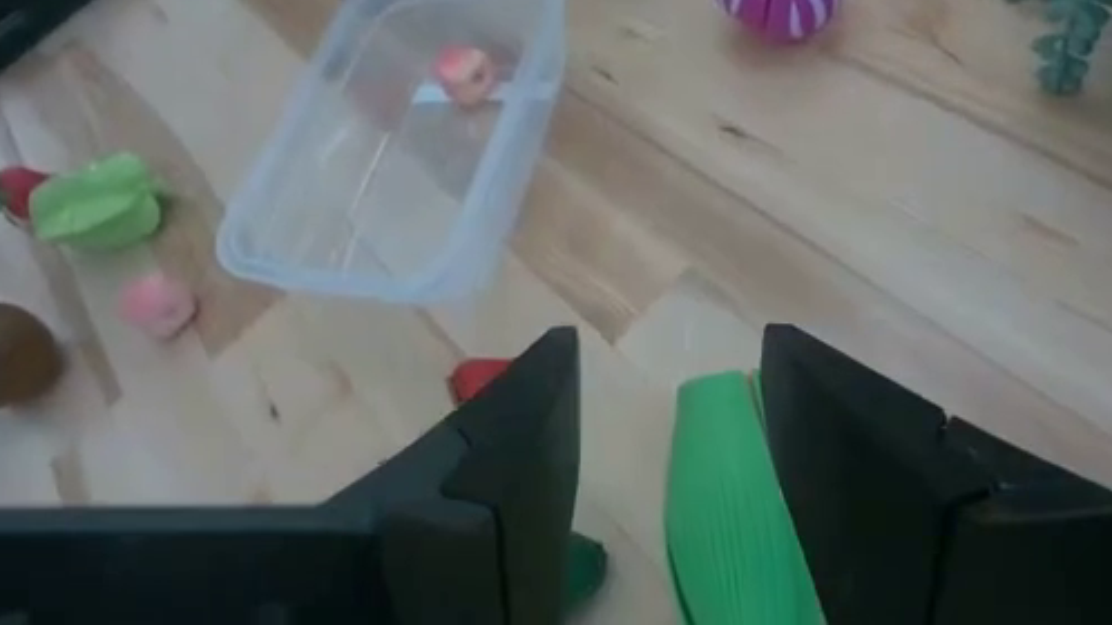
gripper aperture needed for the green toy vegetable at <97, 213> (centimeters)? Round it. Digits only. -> 4
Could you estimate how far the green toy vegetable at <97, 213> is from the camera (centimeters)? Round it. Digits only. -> 37
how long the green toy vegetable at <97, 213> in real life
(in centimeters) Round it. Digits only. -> 7
